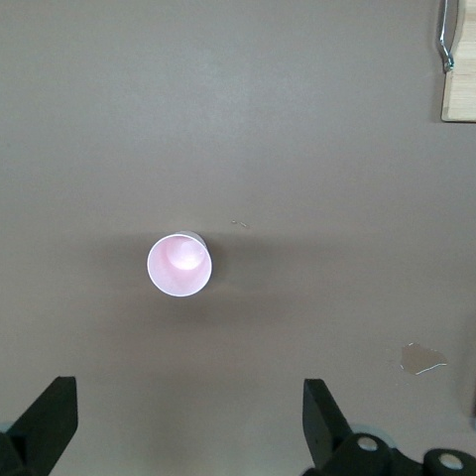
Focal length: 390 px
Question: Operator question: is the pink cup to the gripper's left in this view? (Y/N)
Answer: Y

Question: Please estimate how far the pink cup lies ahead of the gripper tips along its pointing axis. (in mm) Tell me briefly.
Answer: Around 373 mm to go.

